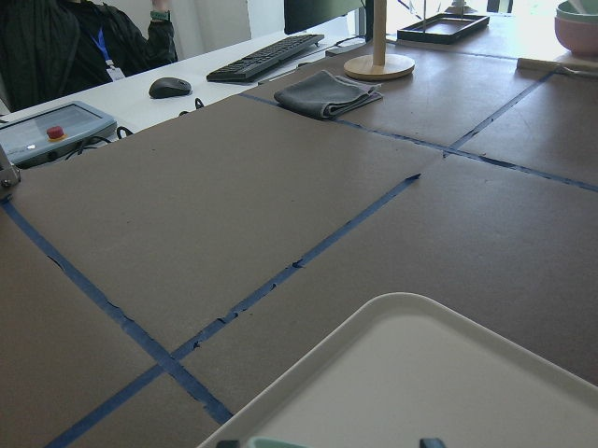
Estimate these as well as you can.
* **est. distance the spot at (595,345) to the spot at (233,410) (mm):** 235
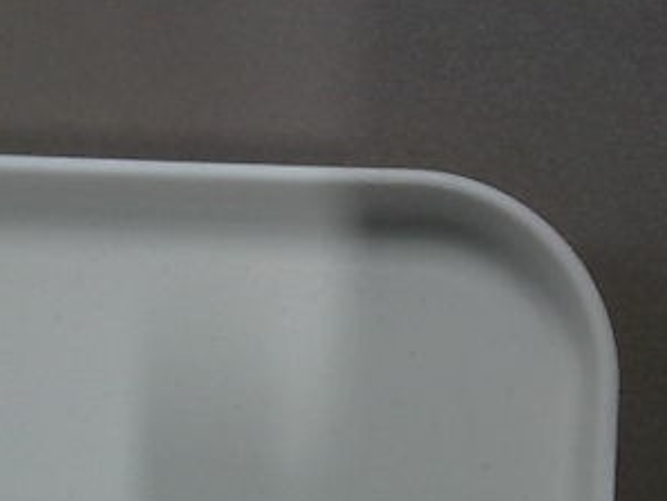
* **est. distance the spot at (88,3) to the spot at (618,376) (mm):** 114
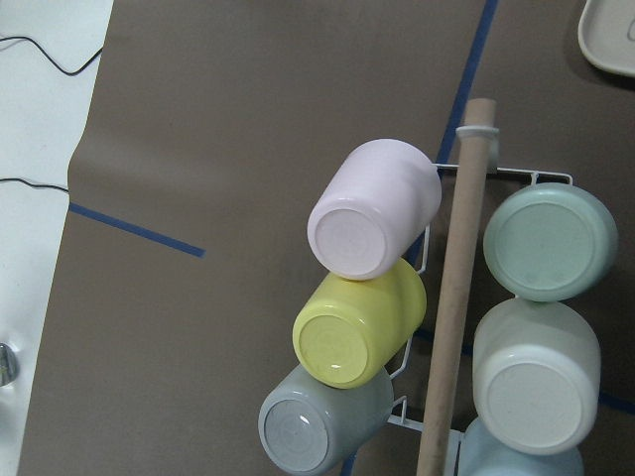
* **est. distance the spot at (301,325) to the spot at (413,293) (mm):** 85
